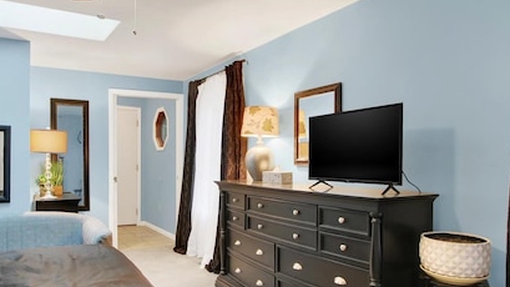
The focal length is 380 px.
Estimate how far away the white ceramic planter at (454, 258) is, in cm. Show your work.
Edges: (418, 257), (491, 257)
True size: about 36.5 cm
Apparent size = 491 - 418 = 73 px
Depth = focal length * true size / apparent size = 380 * 36.5 / 73 = 190.0 cm
